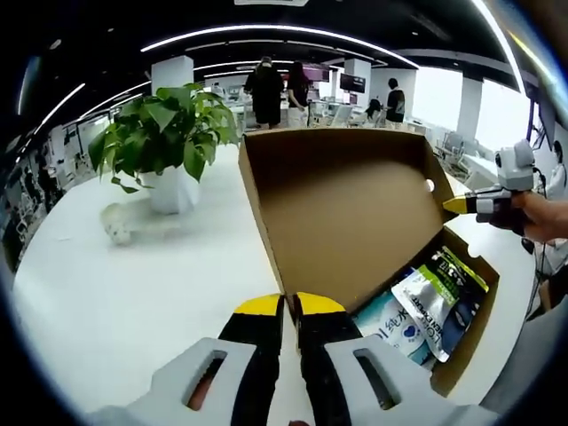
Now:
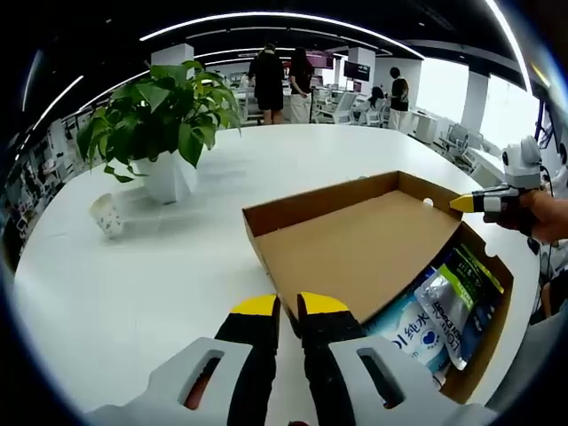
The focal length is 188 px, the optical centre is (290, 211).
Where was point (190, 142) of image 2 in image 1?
[194, 159]
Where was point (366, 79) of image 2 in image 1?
[362, 91]
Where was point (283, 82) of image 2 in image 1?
[281, 95]
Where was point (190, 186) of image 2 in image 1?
[192, 198]
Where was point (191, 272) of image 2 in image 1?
[194, 275]
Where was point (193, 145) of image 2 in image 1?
[196, 161]
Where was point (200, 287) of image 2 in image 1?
[202, 288]
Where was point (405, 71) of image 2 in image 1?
[401, 81]
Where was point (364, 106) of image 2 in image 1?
[361, 117]
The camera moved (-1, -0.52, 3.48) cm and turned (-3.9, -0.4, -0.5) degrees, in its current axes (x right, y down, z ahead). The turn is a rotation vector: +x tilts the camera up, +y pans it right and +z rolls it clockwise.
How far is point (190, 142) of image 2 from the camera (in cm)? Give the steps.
Match in image 1: (194, 159)
Lens distortion: too large to triangulate
Depth ≈ 24.2 cm
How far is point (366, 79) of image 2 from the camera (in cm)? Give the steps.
Match in image 1: (362, 91)
Lens distortion: too large to triangulate
Depth ≈ 296.3 cm
